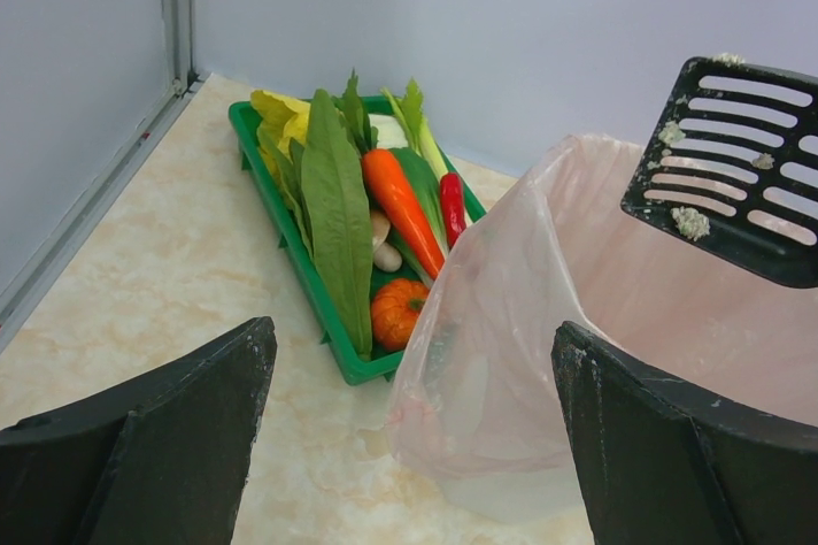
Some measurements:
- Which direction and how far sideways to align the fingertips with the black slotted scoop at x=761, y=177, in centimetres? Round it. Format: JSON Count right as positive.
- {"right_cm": 19}
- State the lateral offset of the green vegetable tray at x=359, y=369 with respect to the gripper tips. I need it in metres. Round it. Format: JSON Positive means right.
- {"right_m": -0.04}
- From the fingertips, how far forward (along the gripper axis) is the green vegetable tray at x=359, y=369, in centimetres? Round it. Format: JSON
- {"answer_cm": 13}
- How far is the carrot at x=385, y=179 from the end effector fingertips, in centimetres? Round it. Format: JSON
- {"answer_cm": 40}
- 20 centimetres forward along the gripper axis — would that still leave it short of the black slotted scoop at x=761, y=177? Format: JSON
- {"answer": false}
